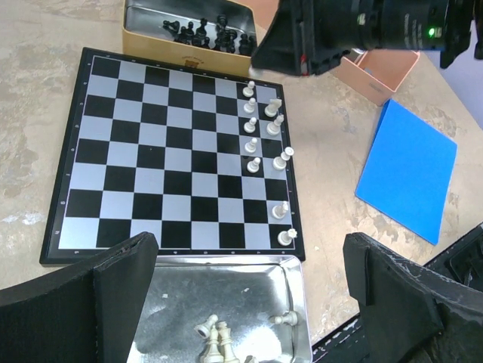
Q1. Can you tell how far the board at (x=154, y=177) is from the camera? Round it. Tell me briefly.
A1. 15 inches or so.

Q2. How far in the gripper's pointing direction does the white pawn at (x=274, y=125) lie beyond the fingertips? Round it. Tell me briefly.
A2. 11 inches ahead.

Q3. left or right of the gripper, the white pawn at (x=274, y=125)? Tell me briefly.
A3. Right, judging by the image.

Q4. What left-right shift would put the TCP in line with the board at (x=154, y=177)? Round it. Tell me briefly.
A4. Roughly 5 inches to the left.

